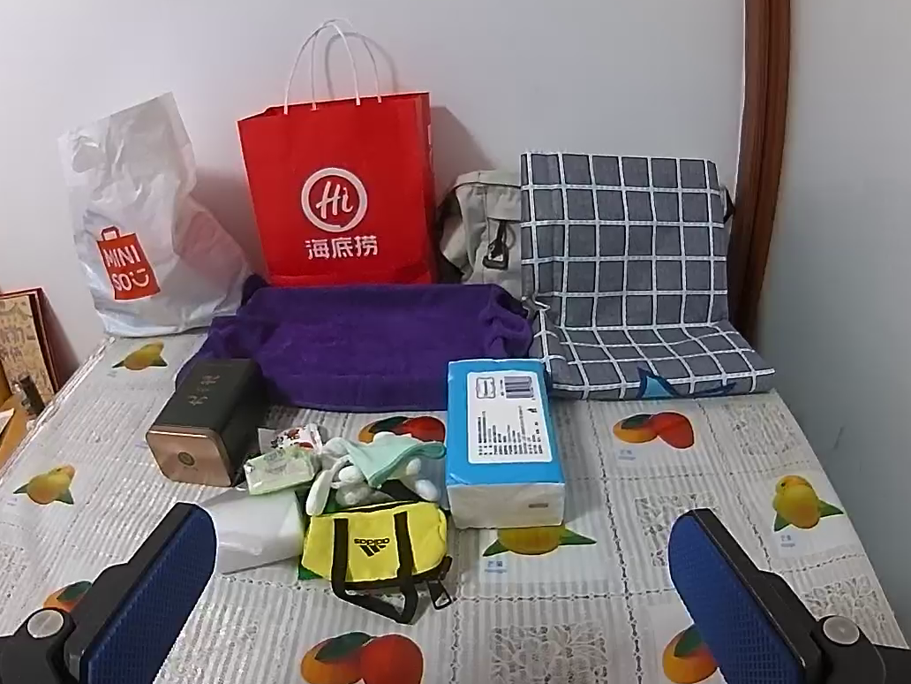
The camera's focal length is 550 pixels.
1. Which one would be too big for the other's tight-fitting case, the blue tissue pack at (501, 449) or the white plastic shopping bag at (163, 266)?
the white plastic shopping bag
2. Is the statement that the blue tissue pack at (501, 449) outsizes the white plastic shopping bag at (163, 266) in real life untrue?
yes
